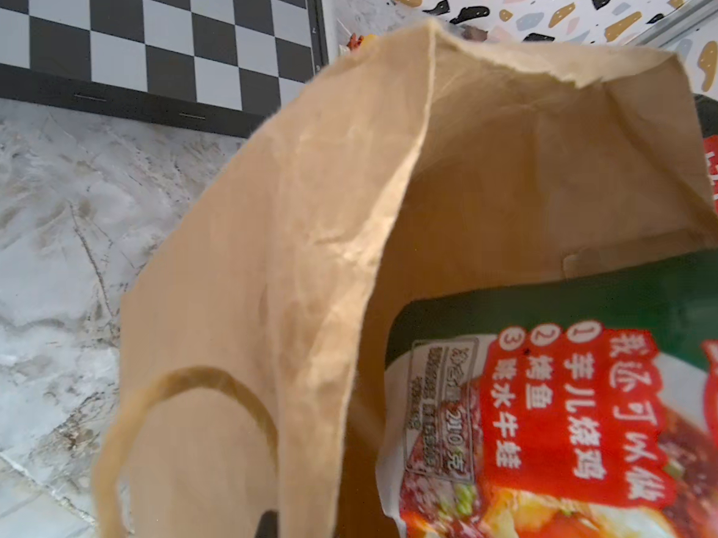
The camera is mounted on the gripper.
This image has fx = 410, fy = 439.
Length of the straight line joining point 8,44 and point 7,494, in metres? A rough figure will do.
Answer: 0.29 metres
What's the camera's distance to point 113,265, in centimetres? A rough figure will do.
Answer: 30 centimetres
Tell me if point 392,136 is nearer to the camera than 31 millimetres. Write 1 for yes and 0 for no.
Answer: 0
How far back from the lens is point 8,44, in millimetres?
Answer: 259 millimetres
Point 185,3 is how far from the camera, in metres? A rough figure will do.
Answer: 0.34 metres
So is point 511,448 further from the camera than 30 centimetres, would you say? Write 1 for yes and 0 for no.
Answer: 0
